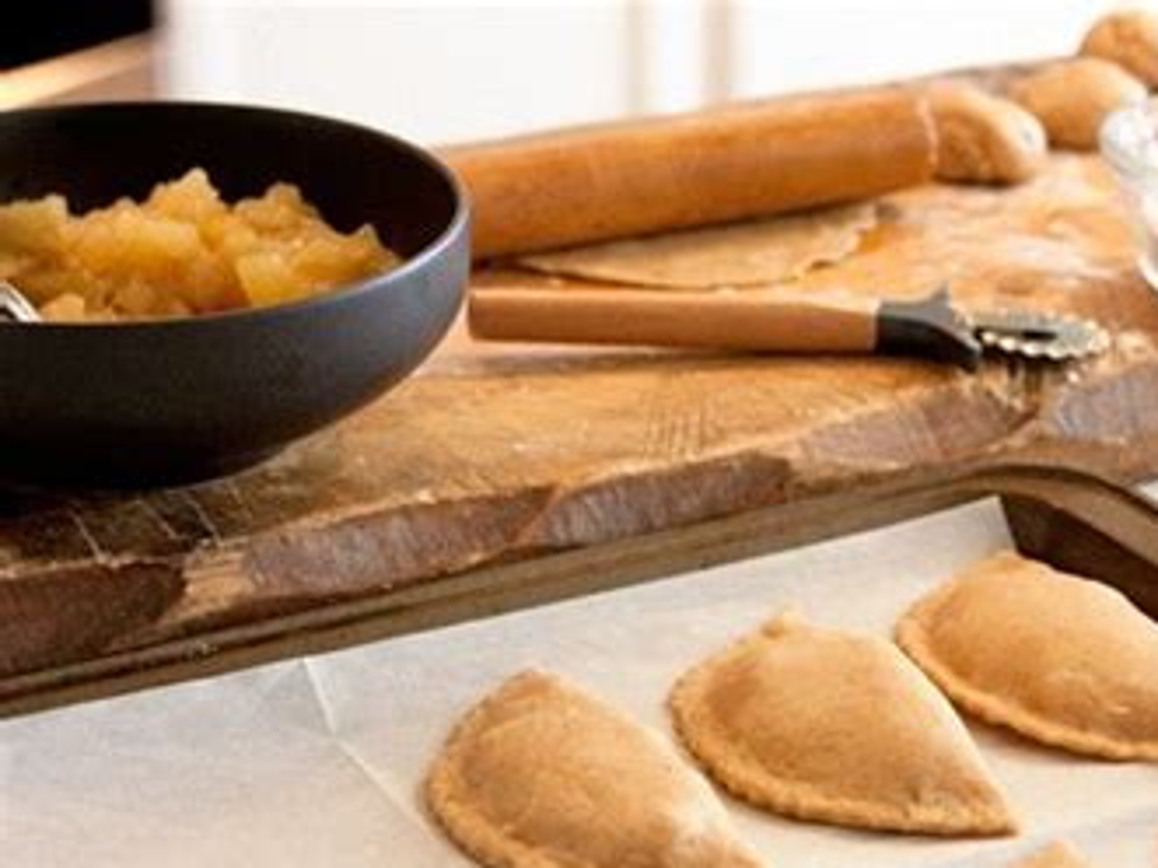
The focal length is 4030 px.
What's the distance from my viewpoint to the handle of pastry tool @ x=718, y=323?
A) 1.60 m
B) 1.02 m
A
Next, the distance between the handle of pastry tool @ x=718, y=323 and the unbaked hand pie @ x=1075, y=666.
A) 0.26 m
B) 0.13 m
A
Does the unbaked hand pie @ x=1075, y=666 fall at a range of less than 3 m from the camera?
A) Yes
B) No
A
